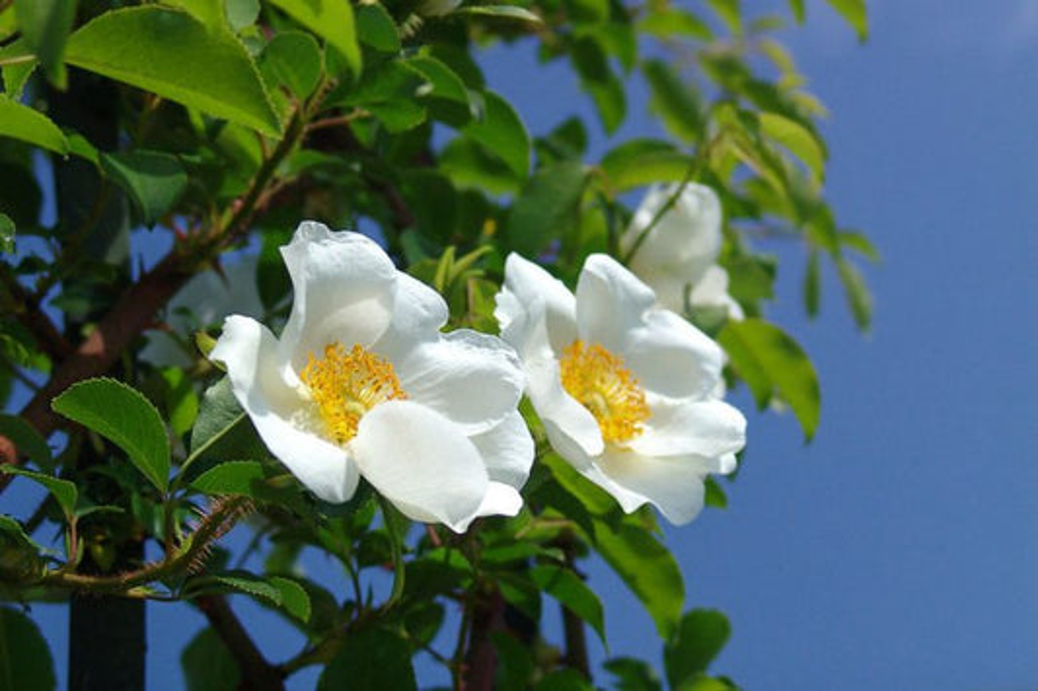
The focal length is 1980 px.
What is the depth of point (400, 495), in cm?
45.5
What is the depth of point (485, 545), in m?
0.606
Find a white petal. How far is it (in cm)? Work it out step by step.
Position in the image: (281, 411)
Opposite edges: (224, 324), (339, 501)
Size in the image = √((339 − 224)² + (501 − 324)²) = 211 px
True size ≈ 4.8 cm
Distance from the camera = focal length × true size ÷ size in the image = 1980 × 4.8 ÷ 211 = 45.0 cm
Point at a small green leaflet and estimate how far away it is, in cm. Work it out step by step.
Position in the image: (121, 423)
Opposite edges: (74, 384), (168, 464)
Size in the image = √((168 − 74)² + (464 − 384)²) = 123 px
True size ≈ 2.9 cm
Distance from the camera = focal length × true size ÷ size in the image = 1980 × 2.9 ÷ 123 = 46.7 cm
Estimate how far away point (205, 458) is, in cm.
45.3
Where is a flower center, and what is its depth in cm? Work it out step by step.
Position in the image: (349, 388)
Opposite edges: (318, 411), (386, 361)
Size in the image = √((386 − 318)² + (411 − 361)²) = 84 px
True size ≈ 2.1 cm
Distance from the camera = focal length × true size ÷ size in the image = 1980 × 2.1 ÷ 84 = 49.5 cm
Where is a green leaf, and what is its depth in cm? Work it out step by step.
Position in the image: (176, 63)
Opposite edges: (82, 28), (277, 117)
Size in the image = √((277 − 82)² + (117 − 28)²) = 214 px
True size ≈ 5.0 cm
Distance from the camera = focal length × true size ÷ size in the image = 1980 × 5.0 ÷ 214 = 46.3 cm
